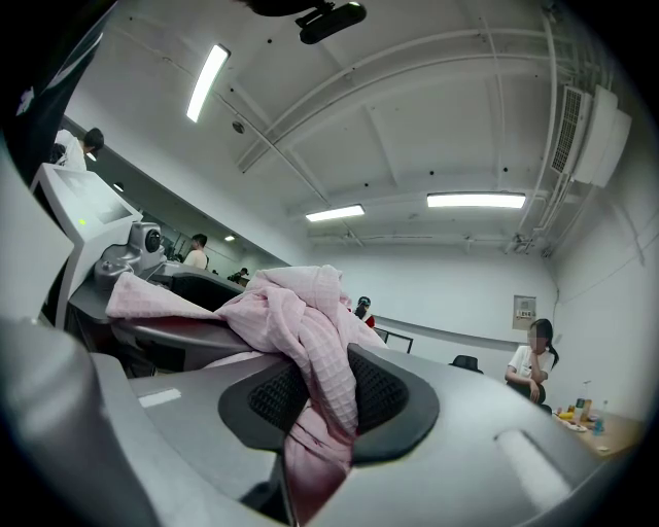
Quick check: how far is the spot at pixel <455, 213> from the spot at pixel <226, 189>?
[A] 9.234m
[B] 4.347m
[B]
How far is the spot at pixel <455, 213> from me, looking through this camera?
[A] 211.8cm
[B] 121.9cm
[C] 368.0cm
[A]
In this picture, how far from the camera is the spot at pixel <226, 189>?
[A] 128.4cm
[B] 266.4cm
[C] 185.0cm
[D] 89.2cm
[B]
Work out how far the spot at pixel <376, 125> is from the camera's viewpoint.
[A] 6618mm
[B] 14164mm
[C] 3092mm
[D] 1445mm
[D]
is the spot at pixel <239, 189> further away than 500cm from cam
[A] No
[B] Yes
[A]
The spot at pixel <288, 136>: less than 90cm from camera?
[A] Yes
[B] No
[B]
